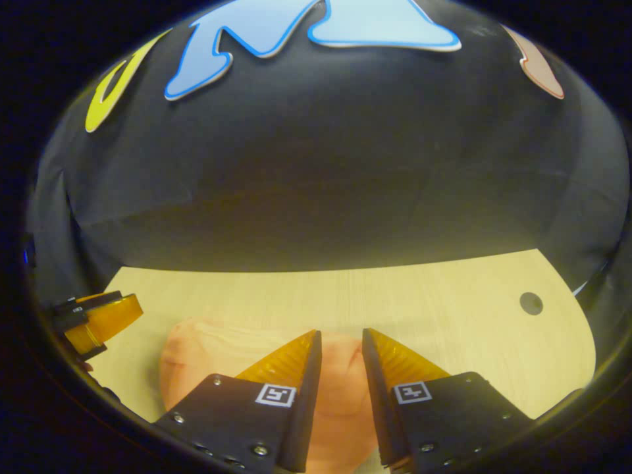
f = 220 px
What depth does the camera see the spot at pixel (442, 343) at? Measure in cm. 20 cm
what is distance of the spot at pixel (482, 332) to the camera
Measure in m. 0.19 m
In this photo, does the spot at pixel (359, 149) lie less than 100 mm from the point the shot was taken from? no
